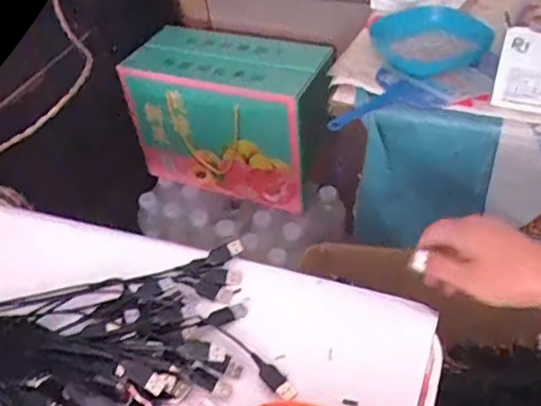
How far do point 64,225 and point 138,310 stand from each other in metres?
0.184

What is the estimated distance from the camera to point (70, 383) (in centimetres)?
41.9

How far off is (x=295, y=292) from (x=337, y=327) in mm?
52

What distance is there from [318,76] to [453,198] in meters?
0.277

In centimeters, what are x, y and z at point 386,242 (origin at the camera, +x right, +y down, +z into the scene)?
(17.1, 5.8, 82.8)

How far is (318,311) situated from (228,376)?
0.099 metres

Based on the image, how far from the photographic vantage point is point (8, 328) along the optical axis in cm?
48.5

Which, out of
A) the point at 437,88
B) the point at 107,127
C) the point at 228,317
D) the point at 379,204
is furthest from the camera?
the point at 107,127

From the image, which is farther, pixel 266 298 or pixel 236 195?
pixel 236 195

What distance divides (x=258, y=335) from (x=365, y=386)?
0.097 metres

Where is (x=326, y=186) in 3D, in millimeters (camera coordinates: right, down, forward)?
(99, -29, 989)

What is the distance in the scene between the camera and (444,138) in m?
0.622

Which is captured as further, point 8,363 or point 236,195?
point 236,195

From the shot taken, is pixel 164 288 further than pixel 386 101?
No

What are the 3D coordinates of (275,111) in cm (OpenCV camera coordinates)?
(0.7, -13.3, 81.8)

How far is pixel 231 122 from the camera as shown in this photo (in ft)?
2.886

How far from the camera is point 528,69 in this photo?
0.594m

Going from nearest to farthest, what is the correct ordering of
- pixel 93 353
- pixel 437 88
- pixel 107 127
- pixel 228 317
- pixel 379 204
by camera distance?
pixel 93 353, pixel 228 317, pixel 437 88, pixel 379 204, pixel 107 127

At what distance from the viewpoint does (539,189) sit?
0.629 meters

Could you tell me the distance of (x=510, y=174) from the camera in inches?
24.35

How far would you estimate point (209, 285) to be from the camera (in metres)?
0.512

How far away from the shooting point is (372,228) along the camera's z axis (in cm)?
82.0

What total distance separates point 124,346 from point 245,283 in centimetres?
12.2
